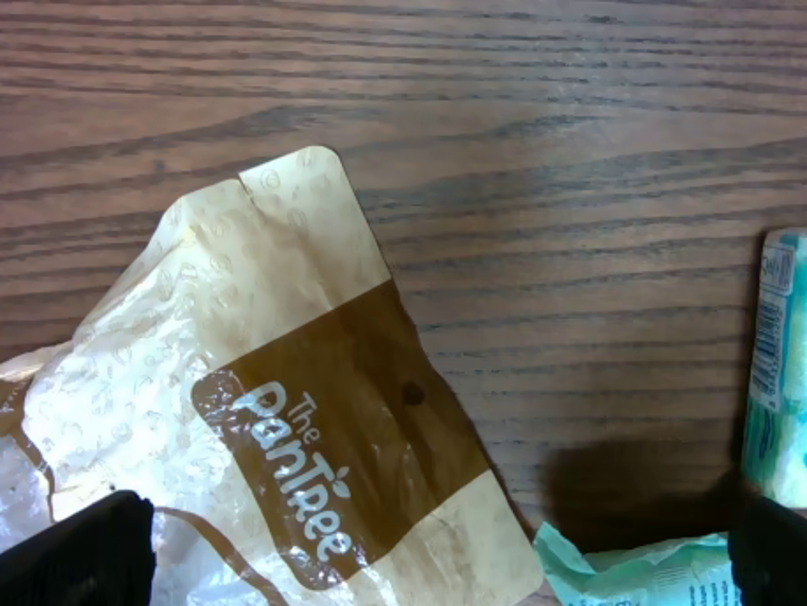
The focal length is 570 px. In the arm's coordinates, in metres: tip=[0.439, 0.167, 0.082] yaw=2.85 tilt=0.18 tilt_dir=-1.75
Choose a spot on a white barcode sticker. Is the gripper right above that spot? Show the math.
White barcode sticker: at (770, 307)
Going straight down, the gripper lands at: (465, 356)
Gap right in the picture: about 0.084 m
Gap up in the picture: about 0.021 m
Picture right, in the arm's axes = (cos(yaw), sin(yaw)) = (cos(2.85), sin(2.85)) = (-0.958, 0.287)
Picture up, in the arm's axes = (-sin(yaw), cos(yaw)) = (-0.287, -0.958)
Move = gap right * picture right + gap up * picture up = 0.084 * (-0.958, 0.287) + 0.021 * (-0.287, -0.958) = (-0.086, 0.004) m
New position = tip + move = (0.439, 0.167) + (-0.086, 0.004) = (0.353, 0.171) m
Length of the move = sqrt((-0.086)^2 + 0.004^2) = 0.086 m
Lined up (within 0.02 m)? 0.086 >= 0.02, so no
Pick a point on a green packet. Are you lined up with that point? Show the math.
Green packet: at (658, 589)
Going straight down, the gripper lands at: (465, 356)
Gap right in the picture: about 0.054 m
Gap up in the picture: about -0.054 m
Picture right, in the arm's axes = (cos(yaw), sin(yaw)) = (cos(2.85), sin(2.85)) = (-0.958, 0.287)
Picture up, in the arm's axes = (-sin(yaw), cos(yaw)) = (-0.287, -0.958)
Move = gap right * picture right + gap up * picture up = 0.054 * (-0.958, 0.287) + (-0.054) * (-0.287, -0.958) = (-0.036, 0.067) m
New position = tip + move = (0.439, 0.167) + (-0.036, 0.067) = (0.403, 0.234) m
Length of the move = sqrt((-0.036)^2 + 0.067^2) = 0.076 m
Lined up (within 0.02 m)? 0.076 >= 0.02, so no
